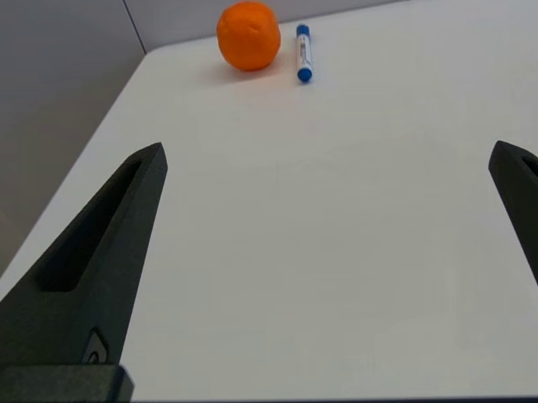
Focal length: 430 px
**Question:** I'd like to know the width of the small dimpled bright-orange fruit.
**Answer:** about 2.8 inches

